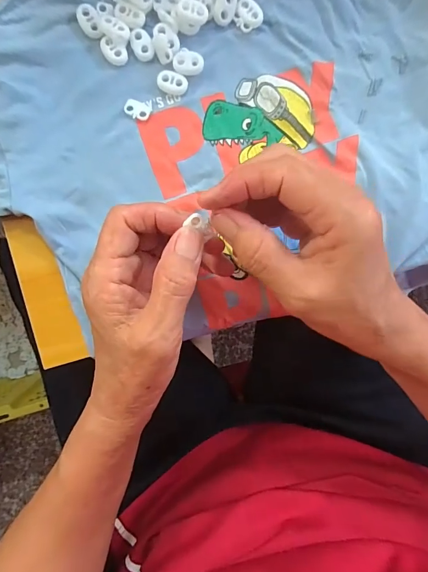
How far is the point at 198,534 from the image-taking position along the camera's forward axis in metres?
0.29

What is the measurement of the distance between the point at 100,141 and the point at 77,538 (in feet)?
0.90

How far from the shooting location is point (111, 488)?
249 millimetres

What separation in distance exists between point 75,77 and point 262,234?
0.19 m

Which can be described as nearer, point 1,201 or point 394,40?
point 1,201

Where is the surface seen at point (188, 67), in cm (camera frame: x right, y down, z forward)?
(-1.9, -16.0, 26.5)

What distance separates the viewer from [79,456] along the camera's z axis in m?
0.23

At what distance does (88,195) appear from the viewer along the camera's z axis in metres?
0.26

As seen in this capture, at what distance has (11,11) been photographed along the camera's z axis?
25.7 cm

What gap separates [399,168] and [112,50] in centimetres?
23.0

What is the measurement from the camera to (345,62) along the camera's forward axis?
0.28m

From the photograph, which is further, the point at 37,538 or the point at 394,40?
the point at 394,40

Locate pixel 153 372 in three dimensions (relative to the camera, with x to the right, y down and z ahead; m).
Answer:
(-0.034, 0.047, 0.199)

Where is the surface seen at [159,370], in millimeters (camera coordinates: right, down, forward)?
(-30, 47, 202)

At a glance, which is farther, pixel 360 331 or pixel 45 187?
pixel 45 187

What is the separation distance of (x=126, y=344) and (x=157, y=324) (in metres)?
0.02

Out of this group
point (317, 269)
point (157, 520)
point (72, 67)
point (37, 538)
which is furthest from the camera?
point (157, 520)

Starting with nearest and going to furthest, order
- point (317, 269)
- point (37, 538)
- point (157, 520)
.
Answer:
point (317, 269) < point (37, 538) < point (157, 520)

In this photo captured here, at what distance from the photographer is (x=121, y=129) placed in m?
0.27

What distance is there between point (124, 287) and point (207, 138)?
0.460 feet

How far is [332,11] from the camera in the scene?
27.7cm

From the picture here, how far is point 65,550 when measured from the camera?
23.4 centimetres

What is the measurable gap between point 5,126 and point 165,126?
0.11 meters
